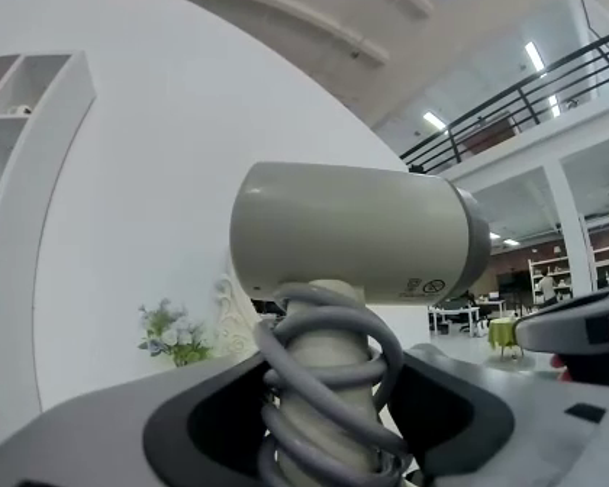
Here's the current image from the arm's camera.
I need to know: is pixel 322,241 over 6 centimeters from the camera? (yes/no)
yes
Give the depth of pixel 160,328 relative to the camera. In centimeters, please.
roughly 51.5 centimeters
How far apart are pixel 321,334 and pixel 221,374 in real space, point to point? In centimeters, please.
roughly 4.1 centimeters
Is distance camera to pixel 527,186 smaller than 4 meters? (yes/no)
yes
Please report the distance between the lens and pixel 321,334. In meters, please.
roughly 0.082 meters
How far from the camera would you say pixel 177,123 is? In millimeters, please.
roughly 791 millimeters
